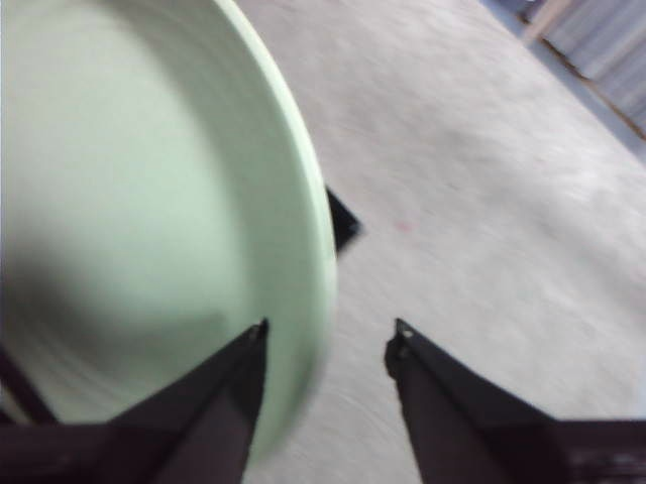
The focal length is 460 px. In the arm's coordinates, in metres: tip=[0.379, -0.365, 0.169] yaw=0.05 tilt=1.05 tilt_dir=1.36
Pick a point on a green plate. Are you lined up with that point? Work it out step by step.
Green plate: at (167, 224)
Going straight down, the gripper lands at: (315, 370)
Gap right in the picture ≈ -0.050 m
Gap up in the picture ≈ 0.053 m
Picture right, in the arm's axes = (cos(yaw), sin(yaw)) = (cos(0.05), sin(0.05)) = (0.999, 0.050)
Picture up, in the arm's axes = (-sin(yaw), cos(yaw)) = (-0.050, 0.999)
Move = gap right × picture right + gap up × picture up = -0.050 × (0.999, 0.050) + 0.053 × (-0.050, 0.999) = (-0.053, 0.050) m
Target = tip + move = (0.379, -0.365) + (-0.053, 0.050) = (0.326, -0.315) m
Length of the move = √((-0.053)² + 0.050²) = 0.073 m
Lined up (within 0.02 m)? 0.073 ≥ 0.02, so no
